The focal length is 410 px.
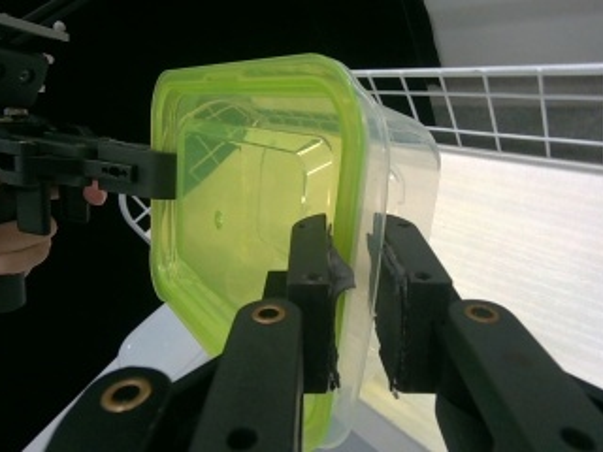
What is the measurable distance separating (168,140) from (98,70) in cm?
97.3

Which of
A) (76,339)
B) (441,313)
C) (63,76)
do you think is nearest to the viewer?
(441,313)

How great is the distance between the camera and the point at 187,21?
112.4cm

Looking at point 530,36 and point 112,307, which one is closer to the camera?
point 112,307

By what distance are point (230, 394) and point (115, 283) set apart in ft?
4.177

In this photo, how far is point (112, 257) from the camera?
116.7cm

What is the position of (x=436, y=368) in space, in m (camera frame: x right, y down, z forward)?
(0.025, 0.026, 0.074)

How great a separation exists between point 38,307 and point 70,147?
3.650ft

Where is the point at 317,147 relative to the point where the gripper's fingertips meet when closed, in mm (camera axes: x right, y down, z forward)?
(-7, -37, 47)

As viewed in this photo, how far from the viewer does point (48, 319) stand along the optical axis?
1126mm

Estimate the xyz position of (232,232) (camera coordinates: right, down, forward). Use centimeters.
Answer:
(-3.2, 0.3, 19.6)

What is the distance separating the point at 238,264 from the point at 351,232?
117mm

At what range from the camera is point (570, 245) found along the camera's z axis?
171mm

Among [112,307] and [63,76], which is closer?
[63,76]

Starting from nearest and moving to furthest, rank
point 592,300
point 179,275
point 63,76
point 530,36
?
1. point 592,300
2. point 179,275
3. point 63,76
4. point 530,36

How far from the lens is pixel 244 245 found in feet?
0.635

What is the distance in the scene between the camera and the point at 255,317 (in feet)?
0.225

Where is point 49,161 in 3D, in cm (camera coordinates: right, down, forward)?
(-11.4, -3.0, 18.9)

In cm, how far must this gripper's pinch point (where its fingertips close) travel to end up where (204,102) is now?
11.2

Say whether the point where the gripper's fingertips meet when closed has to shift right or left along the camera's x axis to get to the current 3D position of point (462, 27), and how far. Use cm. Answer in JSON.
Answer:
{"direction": "right", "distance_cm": 65.1}

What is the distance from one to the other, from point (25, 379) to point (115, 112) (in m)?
0.780

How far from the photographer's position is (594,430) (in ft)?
0.145

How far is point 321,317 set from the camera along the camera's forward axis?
2.98 inches

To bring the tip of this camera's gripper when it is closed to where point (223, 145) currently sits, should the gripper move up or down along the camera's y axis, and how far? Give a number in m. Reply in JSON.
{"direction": "up", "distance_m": 0.043}

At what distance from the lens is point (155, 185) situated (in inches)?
8.27

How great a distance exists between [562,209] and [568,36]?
1652 millimetres
